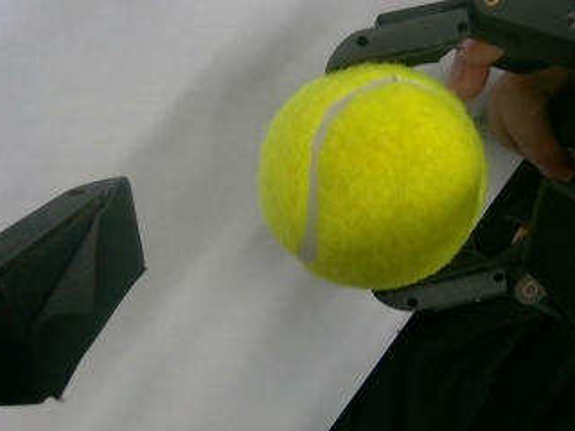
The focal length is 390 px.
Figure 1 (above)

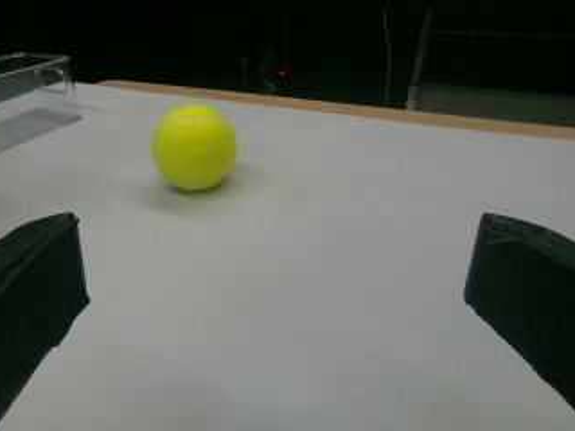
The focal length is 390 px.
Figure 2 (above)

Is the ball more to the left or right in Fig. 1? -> right
